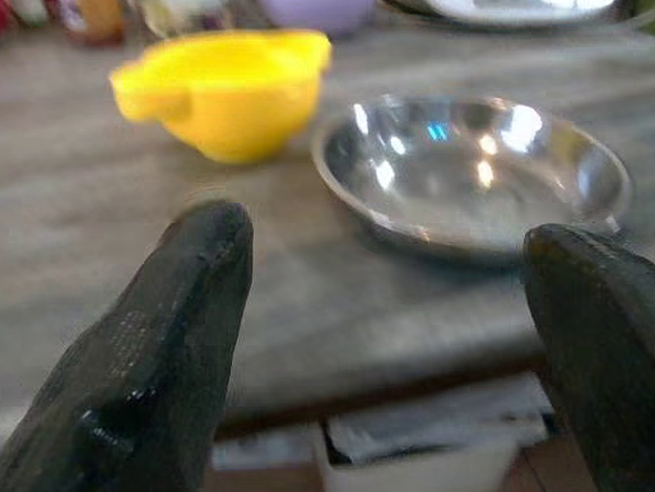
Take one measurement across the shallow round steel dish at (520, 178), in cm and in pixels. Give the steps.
Physical span ≈ 15.0 cm
Endpoints: (321, 174), (630, 181)
Span in pixels = √((630 − 321)² + (181 − 174)²) = 309 px
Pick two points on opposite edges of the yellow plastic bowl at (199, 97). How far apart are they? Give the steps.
Physical span ≈ 11.2 cm
Endpoints: (117, 99), (318, 95)
Span in pixels = √((318 − 117)² + (99 − 95)²) = 201 px
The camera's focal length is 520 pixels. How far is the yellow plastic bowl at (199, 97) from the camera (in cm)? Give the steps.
Depth = focal length × physical span ÷ span in pixels = 520 × 11.2 ÷ 201 = 29.0 cm
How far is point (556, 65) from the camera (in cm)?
50.0
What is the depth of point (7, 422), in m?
0.18
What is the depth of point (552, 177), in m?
0.29
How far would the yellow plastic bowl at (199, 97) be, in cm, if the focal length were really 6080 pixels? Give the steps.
Depth = focal length × physical span ÷ span in pixels = 6080 × 11.2 ÷ 201 = 338.8 cm
